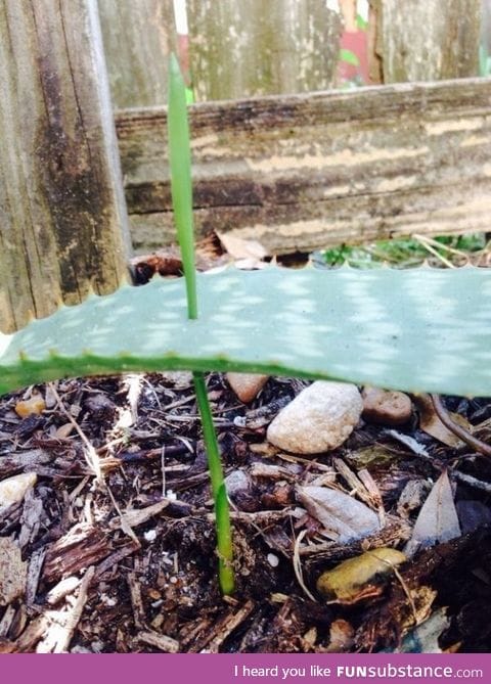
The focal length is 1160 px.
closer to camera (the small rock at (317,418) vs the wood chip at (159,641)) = the wood chip
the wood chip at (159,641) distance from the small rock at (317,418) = 15.3cm
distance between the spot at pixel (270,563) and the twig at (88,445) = 13.5cm
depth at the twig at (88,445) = 60.3cm
